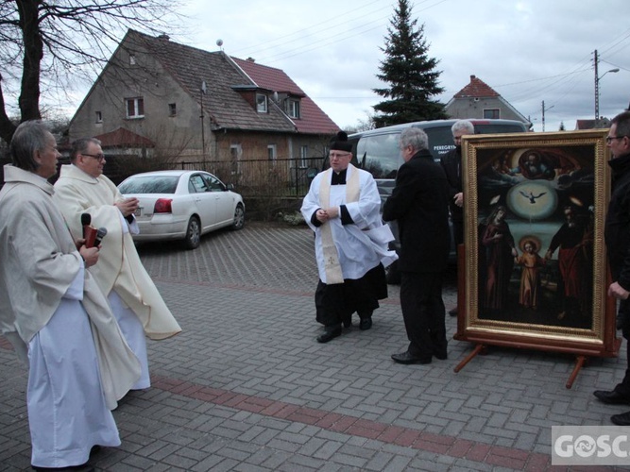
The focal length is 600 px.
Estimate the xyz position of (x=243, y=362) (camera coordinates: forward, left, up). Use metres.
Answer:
(5.48, 0.65, -1.15)

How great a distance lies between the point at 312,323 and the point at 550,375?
2.70m

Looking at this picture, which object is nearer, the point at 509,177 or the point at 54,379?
the point at 54,379

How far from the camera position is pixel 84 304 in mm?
3633

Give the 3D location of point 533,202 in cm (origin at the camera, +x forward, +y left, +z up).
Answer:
(488, -179, 27)

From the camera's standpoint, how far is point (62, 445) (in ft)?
11.3

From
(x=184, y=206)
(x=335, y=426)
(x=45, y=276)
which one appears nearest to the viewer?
(x=45, y=276)

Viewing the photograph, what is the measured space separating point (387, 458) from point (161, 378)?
2.37 meters

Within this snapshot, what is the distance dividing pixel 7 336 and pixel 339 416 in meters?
2.20

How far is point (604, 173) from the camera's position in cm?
455

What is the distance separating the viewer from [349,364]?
528 cm

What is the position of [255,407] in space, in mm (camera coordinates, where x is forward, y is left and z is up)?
(4445, 440, -1268)

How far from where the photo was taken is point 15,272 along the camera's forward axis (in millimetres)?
3452

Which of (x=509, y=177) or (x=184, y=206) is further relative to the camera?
(x=184, y=206)

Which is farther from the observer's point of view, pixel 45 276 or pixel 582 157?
pixel 582 157

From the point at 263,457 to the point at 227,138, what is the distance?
27725 millimetres

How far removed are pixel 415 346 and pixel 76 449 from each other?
2830 mm

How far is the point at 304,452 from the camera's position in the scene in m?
3.71

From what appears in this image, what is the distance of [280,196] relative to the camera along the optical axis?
1653 centimetres

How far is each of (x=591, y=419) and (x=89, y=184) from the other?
3.87 m

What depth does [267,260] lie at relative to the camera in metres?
11.1

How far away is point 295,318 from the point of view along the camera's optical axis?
6922 millimetres

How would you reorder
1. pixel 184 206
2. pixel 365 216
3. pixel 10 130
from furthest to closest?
pixel 10 130 > pixel 184 206 > pixel 365 216
